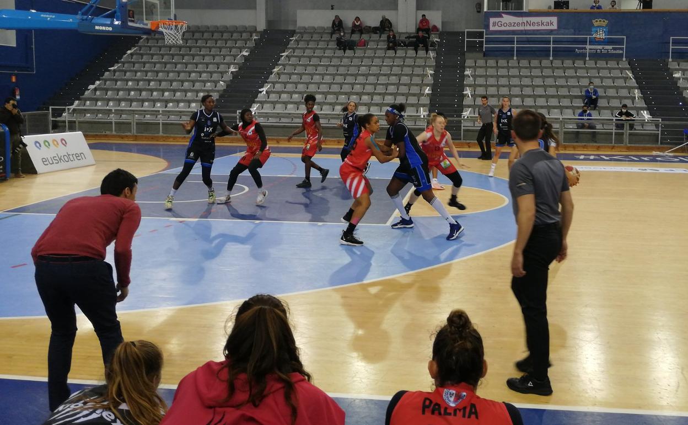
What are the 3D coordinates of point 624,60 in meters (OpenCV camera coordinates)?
(11.43, -6.16, 27.69)

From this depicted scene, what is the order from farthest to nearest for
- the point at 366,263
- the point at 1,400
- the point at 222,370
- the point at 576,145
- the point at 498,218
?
the point at 576,145 > the point at 498,218 > the point at 366,263 > the point at 1,400 > the point at 222,370

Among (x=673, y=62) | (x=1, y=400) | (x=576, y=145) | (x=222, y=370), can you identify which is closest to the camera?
(x=222, y=370)

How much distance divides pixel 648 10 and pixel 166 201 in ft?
78.1

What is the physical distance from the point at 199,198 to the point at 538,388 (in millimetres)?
9281

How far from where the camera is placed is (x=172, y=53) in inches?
1180

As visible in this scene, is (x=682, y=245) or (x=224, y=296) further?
(x=682, y=245)

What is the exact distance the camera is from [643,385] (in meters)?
4.73

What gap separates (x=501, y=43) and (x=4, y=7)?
19.4m

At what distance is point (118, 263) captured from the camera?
441cm

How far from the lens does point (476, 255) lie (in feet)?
28.5

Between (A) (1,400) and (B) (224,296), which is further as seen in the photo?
(B) (224,296)

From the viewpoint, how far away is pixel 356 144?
9.32 m

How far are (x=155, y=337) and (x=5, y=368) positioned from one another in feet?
3.75

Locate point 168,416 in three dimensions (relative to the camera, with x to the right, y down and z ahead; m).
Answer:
(-0.63, 0.73, 2.43)

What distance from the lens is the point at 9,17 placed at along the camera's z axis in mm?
18156

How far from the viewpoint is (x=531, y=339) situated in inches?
183

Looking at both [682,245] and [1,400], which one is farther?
[682,245]

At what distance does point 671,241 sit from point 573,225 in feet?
4.85

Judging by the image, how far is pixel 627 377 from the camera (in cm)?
488

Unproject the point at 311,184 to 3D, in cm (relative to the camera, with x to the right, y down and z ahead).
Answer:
(-70, -60, 1477)

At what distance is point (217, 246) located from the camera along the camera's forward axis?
905 cm

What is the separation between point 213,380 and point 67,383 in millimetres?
2642
